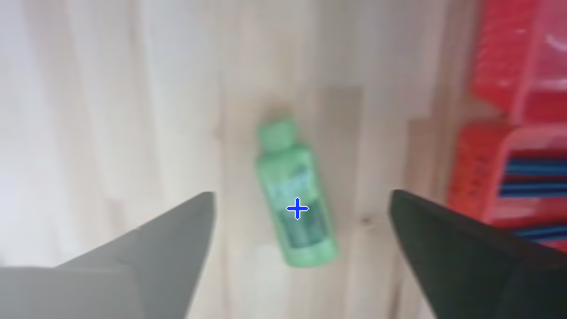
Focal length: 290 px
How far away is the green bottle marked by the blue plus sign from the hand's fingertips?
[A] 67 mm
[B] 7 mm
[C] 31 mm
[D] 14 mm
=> [A]
